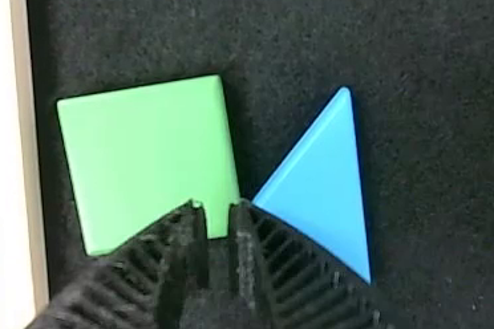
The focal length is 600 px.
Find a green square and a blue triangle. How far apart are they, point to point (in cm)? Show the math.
Green square: pixel (149, 150), depth ~ 13.5 cm
Blue triangle: pixel (311, 193), depth ~ 13.5 cm
Offset across the image ~ 3.8 cm
Depth offset = 13.5 - 13.5 = 0.0 cm
Straight-line distance = sqrt(offset across the image**2 + depth offset**2) = sqrt(3.8**2 + 0.0**2) = 3.8 cm
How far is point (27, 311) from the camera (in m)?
0.142
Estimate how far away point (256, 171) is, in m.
0.144
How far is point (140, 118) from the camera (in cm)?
13.4
